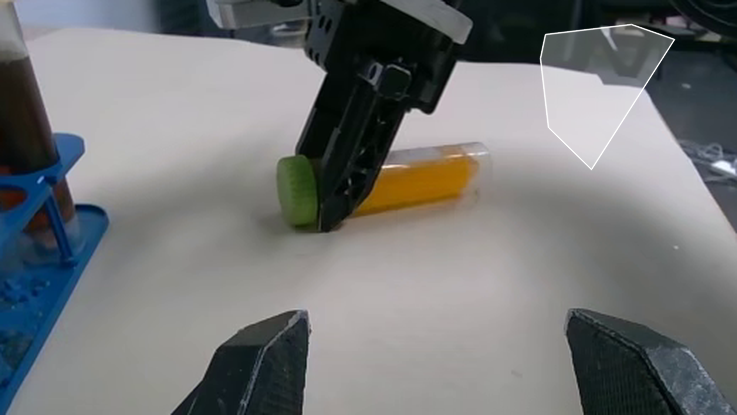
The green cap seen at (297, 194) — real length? That's around 35 mm.
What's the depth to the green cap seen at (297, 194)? 260 mm from the camera.
